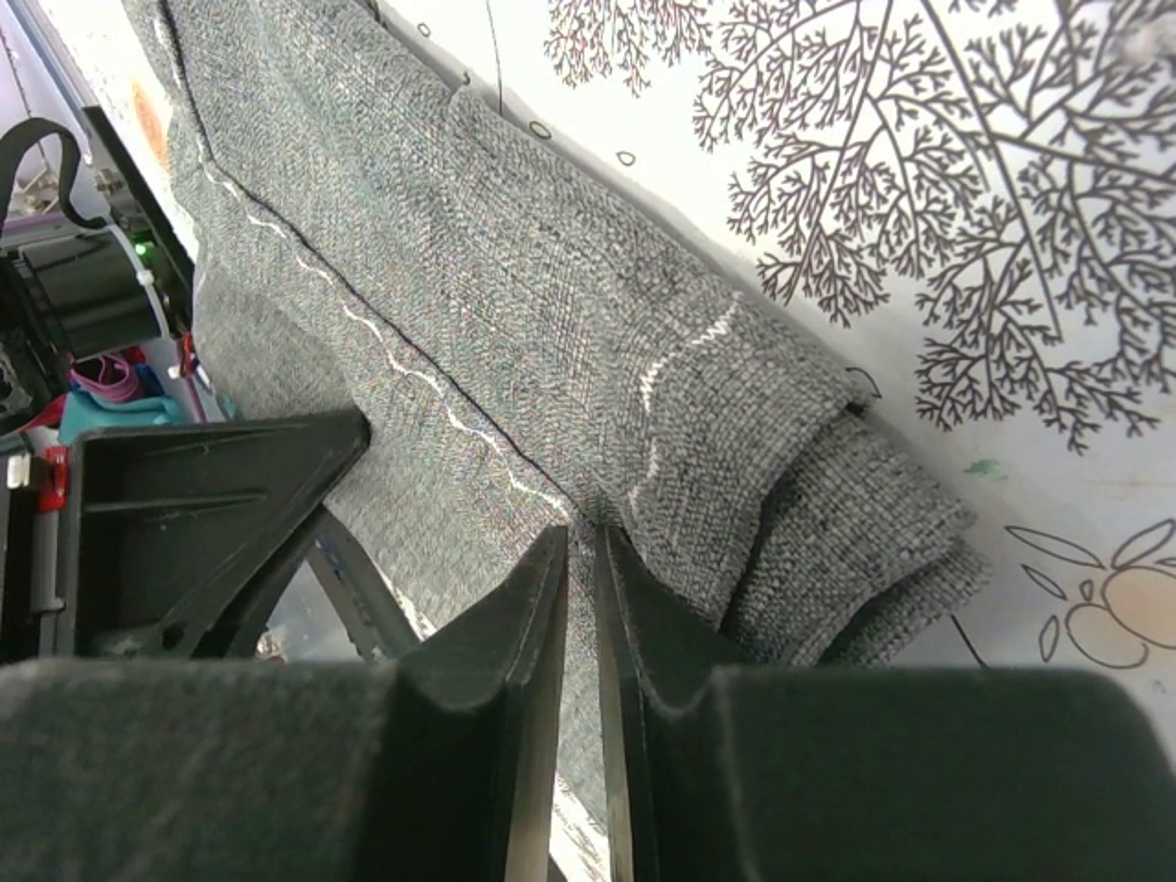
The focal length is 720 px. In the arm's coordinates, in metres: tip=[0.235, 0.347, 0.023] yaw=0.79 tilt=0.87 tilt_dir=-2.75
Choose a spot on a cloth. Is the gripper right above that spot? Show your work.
Cloth: at (548, 366)
Where the gripper would land: (585, 540)
Offset right in the image ≈ -0.009 m
Offset up in the image ≈ 0.036 m
Image right, in the arm's axes = (cos(yaw), sin(yaw)) = (cos(0.79), sin(0.79)) = (0.704, 0.710)
Image up, in the arm's axes = (-sin(yaw), cos(yaw)) = (-0.710, 0.704)
Move = offset right × image right + offset up × image up = -0.009 × (0.704, 0.710) + 0.036 × (-0.710, 0.704) = (-0.032, 0.019) m
Goal = tip + move = (0.235, 0.347) + (-0.032, 0.019) = (0.203, 0.366) m
Distance to move = √((-0.032)² + 0.019²) = 0.037 m
Lined up (within 0.02 m)? 0.037 ≥ 0.02, so no
